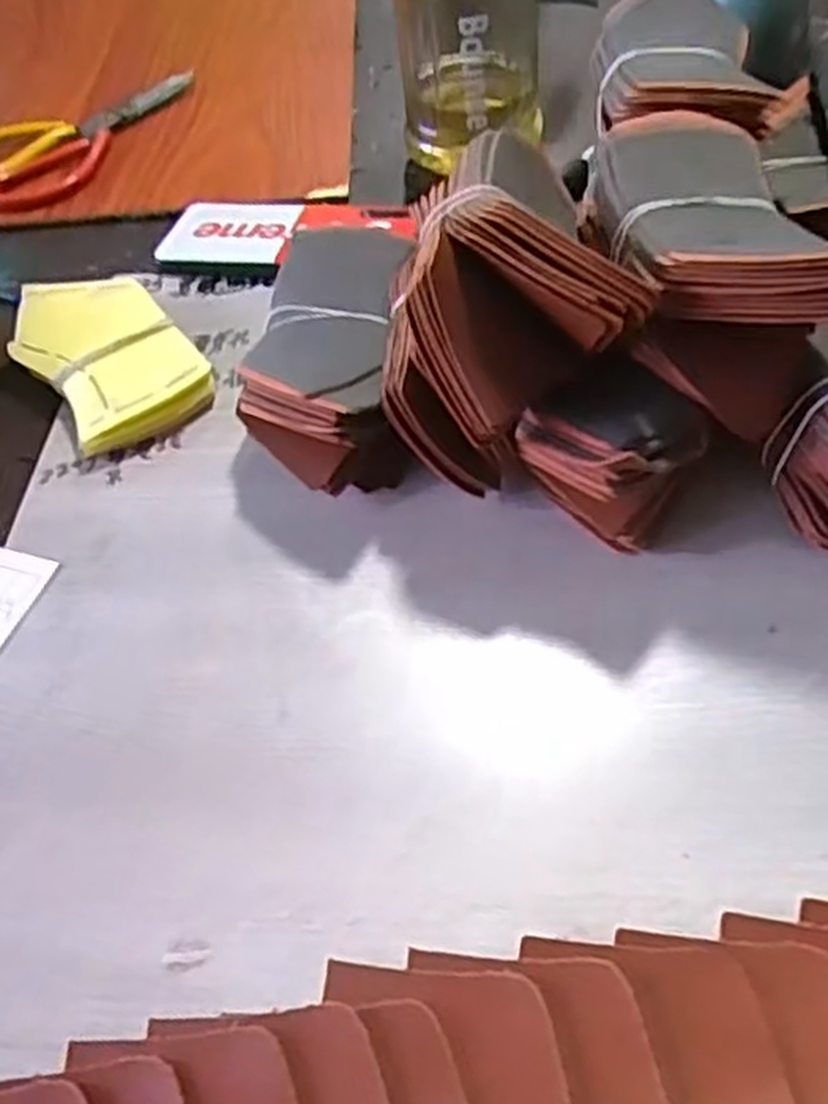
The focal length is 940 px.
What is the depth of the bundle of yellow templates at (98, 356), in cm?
52.5
